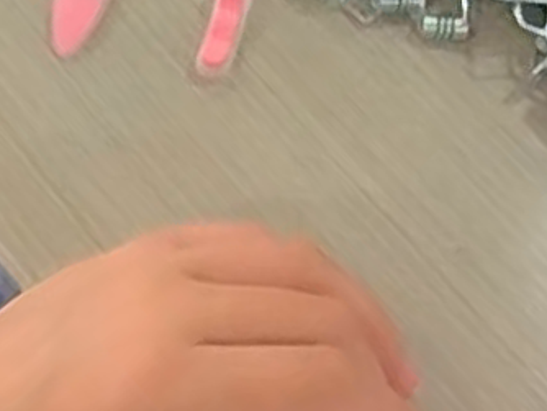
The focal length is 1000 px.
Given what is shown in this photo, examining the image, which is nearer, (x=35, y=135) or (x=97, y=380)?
(x=97, y=380)

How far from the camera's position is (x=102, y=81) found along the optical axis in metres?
0.30

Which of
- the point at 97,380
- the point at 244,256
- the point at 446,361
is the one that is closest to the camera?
the point at 97,380

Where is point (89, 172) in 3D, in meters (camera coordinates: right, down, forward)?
(-0.053, -0.010, 0.290)

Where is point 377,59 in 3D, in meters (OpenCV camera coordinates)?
(0.031, -0.044, 0.303)

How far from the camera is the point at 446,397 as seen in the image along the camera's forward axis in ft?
0.88

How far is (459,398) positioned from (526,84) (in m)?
0.10

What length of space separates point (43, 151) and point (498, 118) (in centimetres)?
13.4

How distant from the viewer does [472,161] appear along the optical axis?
0.958 ft

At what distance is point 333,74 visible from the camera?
0.991 ft

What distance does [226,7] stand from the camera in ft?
0.98

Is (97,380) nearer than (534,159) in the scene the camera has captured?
Yes

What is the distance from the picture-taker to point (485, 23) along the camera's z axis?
0.31 meters

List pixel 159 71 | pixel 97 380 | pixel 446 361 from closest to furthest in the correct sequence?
pixel 97 380 < pixel 446 361 < pixel 159 71

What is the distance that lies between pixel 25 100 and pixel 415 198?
119mm

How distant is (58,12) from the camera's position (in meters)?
0.31

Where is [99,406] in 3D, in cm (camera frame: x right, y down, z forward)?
(-3.7, 4.3, 21.1)

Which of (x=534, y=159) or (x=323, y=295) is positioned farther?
(x=534, y=159)

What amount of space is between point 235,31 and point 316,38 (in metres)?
0.03

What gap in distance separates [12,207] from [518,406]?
0.497 feet

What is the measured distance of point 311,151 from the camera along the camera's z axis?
0.29m

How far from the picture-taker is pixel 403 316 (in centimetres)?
27.7

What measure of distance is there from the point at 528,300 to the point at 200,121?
0.11 metres
